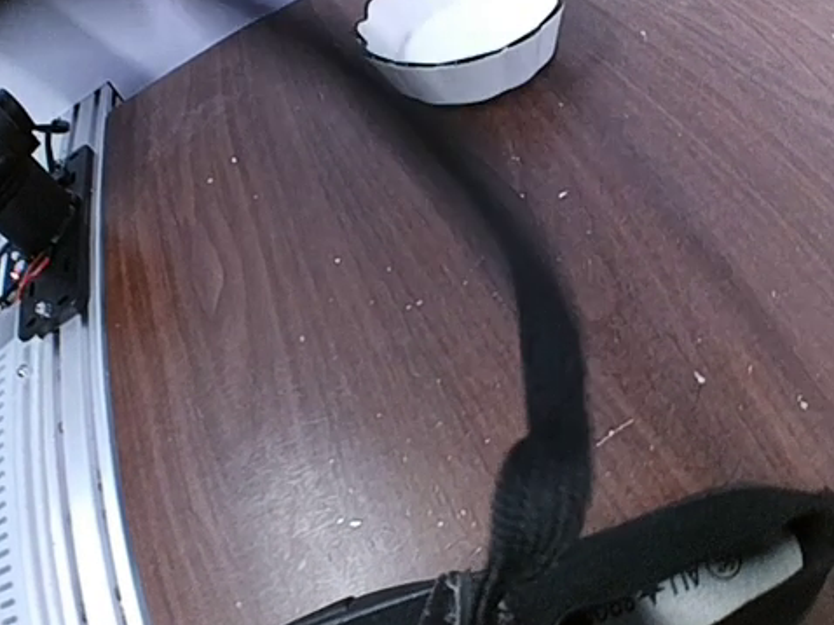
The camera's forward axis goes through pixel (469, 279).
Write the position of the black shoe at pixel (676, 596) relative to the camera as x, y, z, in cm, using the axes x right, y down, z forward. (6.7, 10.3, 16.5)
